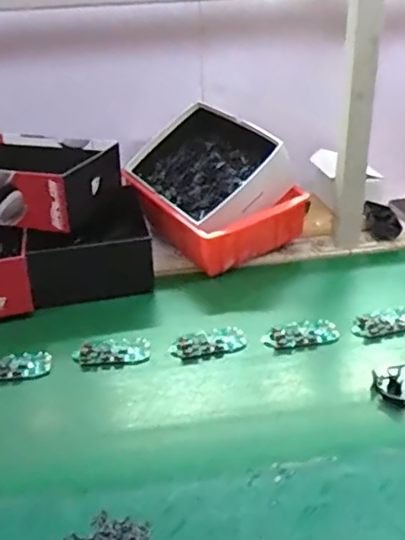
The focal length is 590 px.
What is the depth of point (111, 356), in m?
0.76
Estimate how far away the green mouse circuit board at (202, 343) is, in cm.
77.9
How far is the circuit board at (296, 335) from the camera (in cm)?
78.7
